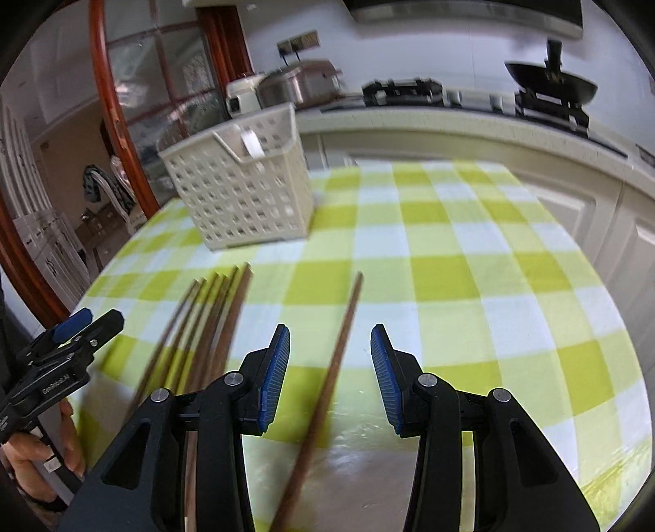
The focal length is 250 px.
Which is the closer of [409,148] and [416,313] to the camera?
[416,313]

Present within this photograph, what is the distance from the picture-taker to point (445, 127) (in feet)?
1.275

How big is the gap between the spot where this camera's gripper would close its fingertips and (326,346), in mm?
54

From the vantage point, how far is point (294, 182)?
24.9 centimetres

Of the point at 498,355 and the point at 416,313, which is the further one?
the point at 416,313

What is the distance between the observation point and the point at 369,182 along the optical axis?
1.246ft

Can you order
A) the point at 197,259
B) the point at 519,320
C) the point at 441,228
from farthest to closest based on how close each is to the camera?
the point at 197,259, the point at 441,228, the point at 519,320

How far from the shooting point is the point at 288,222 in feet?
0.898

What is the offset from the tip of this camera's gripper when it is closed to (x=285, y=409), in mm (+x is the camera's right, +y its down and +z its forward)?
(-30, 54, 18)

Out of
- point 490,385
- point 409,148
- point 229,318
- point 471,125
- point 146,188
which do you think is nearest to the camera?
point 490,385

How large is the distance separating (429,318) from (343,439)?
10.7cm

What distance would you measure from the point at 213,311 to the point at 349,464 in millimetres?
183

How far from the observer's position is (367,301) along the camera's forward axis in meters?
0.205

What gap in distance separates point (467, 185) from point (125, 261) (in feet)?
2.033

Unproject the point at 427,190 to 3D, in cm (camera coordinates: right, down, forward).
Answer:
(14.0, -11.5, 33.2)

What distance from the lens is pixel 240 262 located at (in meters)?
0.281

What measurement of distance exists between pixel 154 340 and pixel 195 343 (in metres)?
0.064

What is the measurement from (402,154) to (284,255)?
39.3 centimetres

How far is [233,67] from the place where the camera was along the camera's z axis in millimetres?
1044

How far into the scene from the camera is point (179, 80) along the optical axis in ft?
2.884

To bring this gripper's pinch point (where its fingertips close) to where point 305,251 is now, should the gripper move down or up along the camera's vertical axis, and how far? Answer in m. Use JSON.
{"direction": "up", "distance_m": 0.057}

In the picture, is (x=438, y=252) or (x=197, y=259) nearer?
(x=438, y=252)

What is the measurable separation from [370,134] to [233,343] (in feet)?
1.666

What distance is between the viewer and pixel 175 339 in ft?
0.682

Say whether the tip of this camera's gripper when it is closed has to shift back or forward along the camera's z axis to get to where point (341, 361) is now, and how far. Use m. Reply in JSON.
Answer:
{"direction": "forward", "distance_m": 0.038}

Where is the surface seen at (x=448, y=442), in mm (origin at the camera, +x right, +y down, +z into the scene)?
(31, 45, 49)

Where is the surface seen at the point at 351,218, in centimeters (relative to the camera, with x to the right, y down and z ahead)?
(2.7, -6.5, 30.7)
